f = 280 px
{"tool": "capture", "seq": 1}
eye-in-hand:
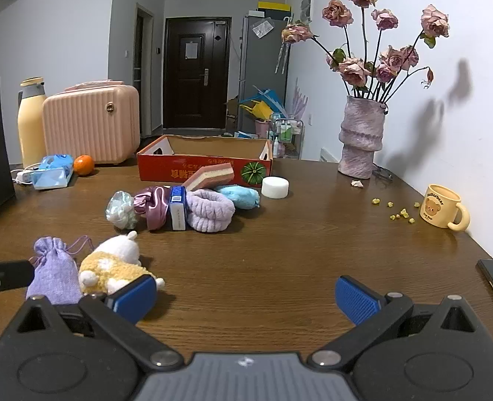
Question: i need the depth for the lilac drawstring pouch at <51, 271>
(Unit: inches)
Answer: Approximately 10.9 inches

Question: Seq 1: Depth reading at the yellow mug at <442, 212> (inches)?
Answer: Approximately 20.2 inches

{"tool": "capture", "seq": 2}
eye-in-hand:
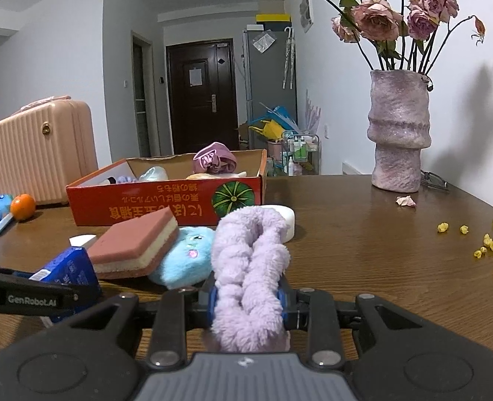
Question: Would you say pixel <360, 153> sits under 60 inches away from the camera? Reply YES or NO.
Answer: YES

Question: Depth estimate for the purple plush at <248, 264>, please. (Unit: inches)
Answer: Approximately 4.9 inches

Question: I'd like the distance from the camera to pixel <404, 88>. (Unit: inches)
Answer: Approximately 16.2 inches

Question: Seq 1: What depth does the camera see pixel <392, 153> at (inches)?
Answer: Approximately 35.3 inches

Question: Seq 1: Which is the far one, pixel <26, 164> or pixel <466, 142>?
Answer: Pixel <26, 164>

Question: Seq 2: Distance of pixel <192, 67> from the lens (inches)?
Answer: Approximately 169.4 inches

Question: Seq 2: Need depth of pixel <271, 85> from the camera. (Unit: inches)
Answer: Approximately 111.2 inches

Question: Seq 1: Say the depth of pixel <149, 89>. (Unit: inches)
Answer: Approximately 153.4 inches

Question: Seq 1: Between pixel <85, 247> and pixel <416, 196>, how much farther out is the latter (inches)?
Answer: Approximately 11.8 inches

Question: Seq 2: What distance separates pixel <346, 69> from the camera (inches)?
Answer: Approximately 50.6 inches

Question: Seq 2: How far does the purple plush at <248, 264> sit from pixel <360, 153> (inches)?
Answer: Approximately 50.1 inches

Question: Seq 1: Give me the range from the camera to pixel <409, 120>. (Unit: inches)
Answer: Approximately 30.7 inches

